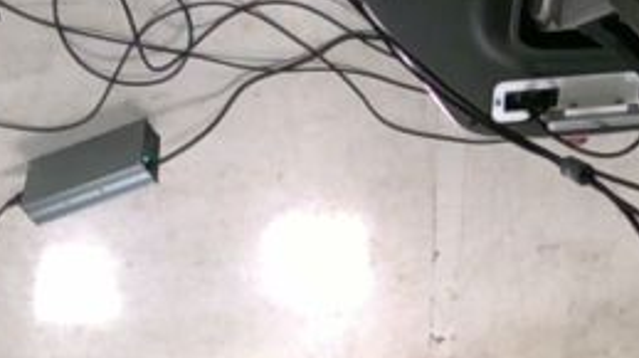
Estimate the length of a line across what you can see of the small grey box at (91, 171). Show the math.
Physical span ≈ 22.2 cm
Edge pixels: (21, 197), (160, 146)
Span in pixels = √((160 − 21)² + (197 − 146)²) = 148 px
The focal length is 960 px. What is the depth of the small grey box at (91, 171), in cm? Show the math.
Distance = focal length × physical span / span in pixels = 960 × 22.2 / 148 = 144.0 cm
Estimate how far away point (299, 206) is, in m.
1.593
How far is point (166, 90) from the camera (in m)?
1.420
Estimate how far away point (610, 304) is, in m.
1.830
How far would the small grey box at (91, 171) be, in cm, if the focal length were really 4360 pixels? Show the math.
Distance = focal length × physical span / span in pixels = 4360 × 22.2 / 148 = 654.0 cm
